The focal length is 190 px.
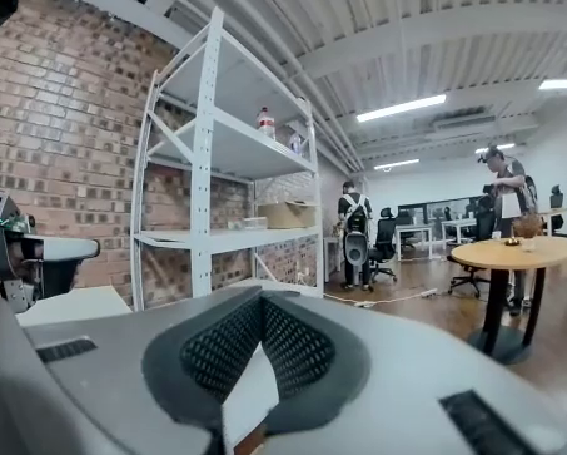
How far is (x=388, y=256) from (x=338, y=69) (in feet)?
8.96

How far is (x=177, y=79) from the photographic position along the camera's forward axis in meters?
0.72

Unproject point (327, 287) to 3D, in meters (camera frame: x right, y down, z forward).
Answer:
(0.654, 0.900, 2.824)

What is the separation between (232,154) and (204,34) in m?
0.59

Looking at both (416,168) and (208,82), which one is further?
(416,168)

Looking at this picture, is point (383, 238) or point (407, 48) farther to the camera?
point (383, 238)

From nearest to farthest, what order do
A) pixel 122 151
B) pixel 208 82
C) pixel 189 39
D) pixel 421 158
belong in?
pixel 208 82, pixel 122 151, pixel 189 39, pixel 421 158

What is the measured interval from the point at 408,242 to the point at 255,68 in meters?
4.98

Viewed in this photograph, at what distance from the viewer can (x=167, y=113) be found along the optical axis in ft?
2.91

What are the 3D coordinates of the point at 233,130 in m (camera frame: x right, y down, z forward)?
(-0.175, -0.340, 0.594)

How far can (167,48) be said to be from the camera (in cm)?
78.2

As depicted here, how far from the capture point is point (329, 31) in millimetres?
1292

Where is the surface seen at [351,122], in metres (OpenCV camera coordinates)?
(1.250, -1.813, 2.963)

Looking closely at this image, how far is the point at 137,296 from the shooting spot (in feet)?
2.53

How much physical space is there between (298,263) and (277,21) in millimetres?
2633

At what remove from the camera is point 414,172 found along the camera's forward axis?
4179 mm

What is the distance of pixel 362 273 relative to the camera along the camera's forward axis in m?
2.74

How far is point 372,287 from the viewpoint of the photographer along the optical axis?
102.56 inches

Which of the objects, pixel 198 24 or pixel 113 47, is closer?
pixel 113 47

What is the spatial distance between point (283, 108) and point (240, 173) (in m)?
0.55

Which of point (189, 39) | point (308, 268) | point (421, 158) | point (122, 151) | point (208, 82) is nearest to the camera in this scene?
point (208, 82)

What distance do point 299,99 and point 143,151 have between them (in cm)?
103.6

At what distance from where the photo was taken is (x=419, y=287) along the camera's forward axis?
237.2 centimetres
